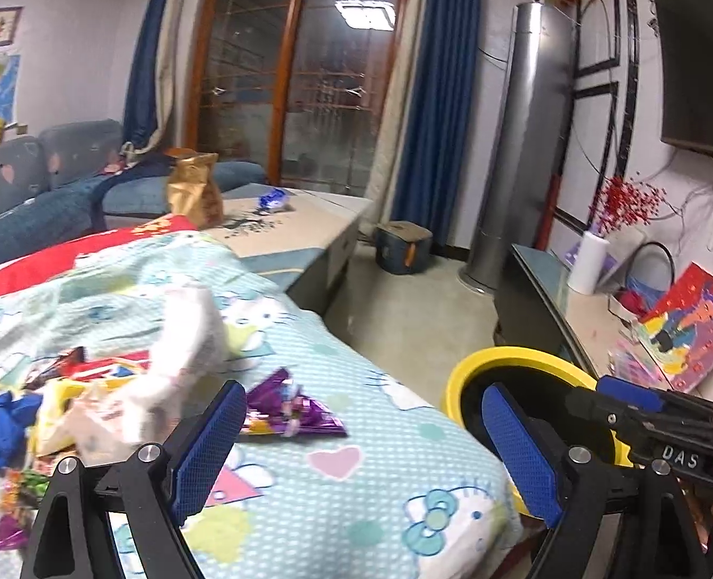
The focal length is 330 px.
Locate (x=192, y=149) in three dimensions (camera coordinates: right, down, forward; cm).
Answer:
(-139.6, -119.6, 233.8)

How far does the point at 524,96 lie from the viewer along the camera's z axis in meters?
1.33

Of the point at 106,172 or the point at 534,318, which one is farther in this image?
the point at 106,172

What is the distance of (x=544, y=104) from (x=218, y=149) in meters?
2.42

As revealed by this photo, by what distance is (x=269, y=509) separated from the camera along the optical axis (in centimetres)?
15.3

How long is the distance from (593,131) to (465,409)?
64.49 inches

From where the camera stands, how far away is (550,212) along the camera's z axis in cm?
162.3

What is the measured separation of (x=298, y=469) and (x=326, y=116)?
246.1 cm

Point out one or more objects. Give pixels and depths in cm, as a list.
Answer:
- purple wrapper (291,413): 19.7 cm

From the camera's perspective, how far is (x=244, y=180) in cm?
189.3

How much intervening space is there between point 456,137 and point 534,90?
60.5cm

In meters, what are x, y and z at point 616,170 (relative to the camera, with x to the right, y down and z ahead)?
(1.099, -0.522, 0.985)

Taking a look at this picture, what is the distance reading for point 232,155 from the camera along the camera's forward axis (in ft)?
7.92

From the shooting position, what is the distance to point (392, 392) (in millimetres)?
265

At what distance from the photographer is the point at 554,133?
141.0 cm

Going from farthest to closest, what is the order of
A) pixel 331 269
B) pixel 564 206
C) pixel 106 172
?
pixel 106 172, pixel 564 206, pixel 331 269

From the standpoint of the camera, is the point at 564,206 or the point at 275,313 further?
the point at 564,206

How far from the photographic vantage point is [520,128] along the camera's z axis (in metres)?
1.40
